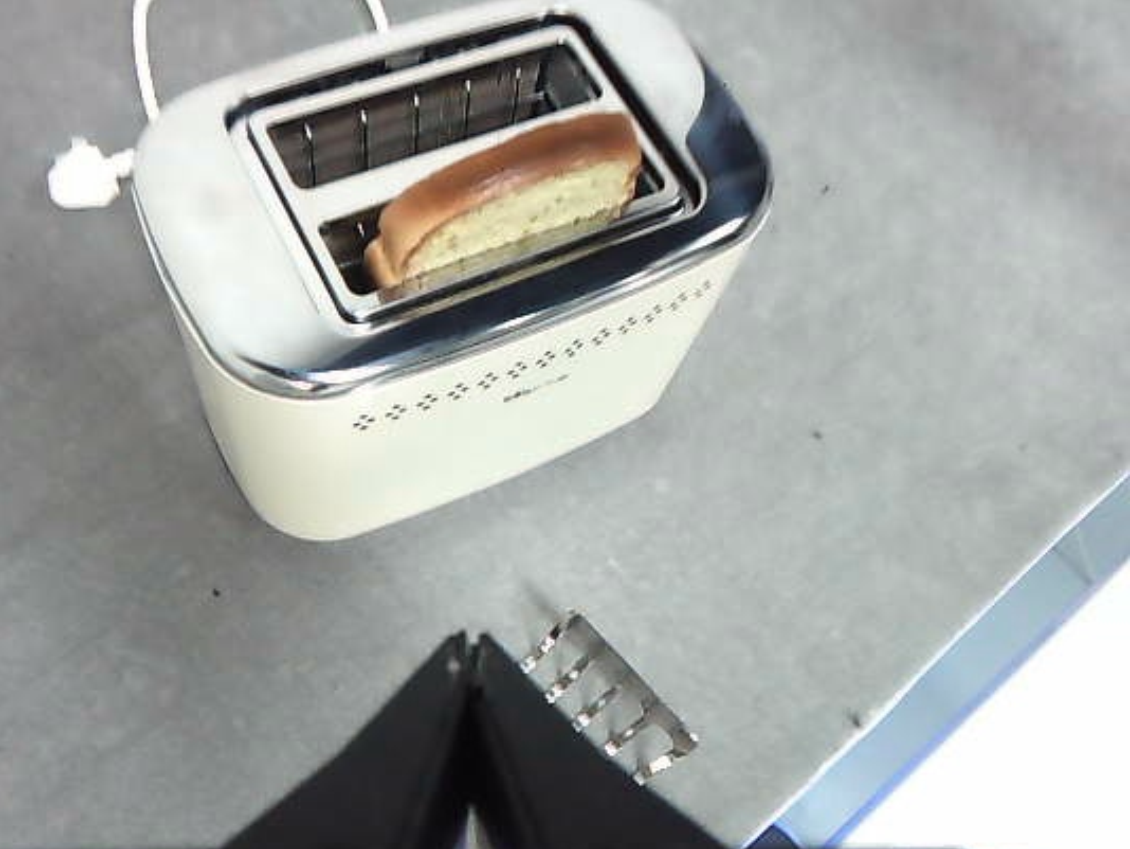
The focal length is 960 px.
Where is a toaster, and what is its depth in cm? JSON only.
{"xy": [360, 405], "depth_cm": 35.9}
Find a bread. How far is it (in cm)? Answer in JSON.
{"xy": [568, 172], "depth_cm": 33.2}
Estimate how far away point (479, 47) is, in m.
0.42
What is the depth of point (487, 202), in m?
0.33
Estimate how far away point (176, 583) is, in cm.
49.2
